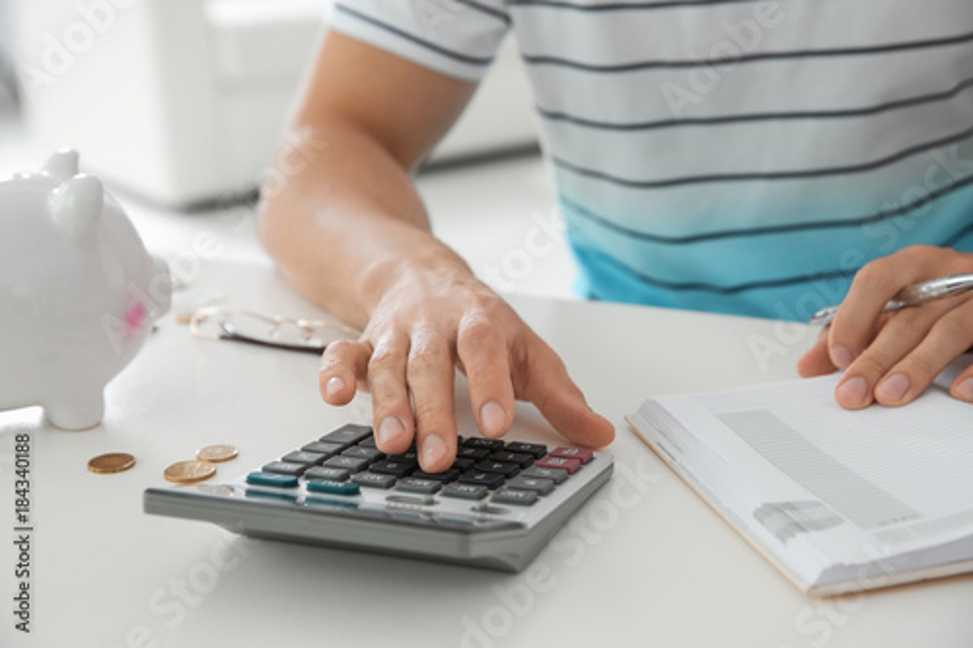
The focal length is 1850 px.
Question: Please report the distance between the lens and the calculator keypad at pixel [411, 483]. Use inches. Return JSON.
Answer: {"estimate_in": 27.7}

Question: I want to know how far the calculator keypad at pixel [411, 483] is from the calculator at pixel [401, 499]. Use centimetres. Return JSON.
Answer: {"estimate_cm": 1.6}

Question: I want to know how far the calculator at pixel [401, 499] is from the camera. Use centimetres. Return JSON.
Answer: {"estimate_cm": 68.8}

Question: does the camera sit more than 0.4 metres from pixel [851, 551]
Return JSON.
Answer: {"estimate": true}

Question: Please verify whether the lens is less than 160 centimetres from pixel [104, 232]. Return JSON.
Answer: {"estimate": true}

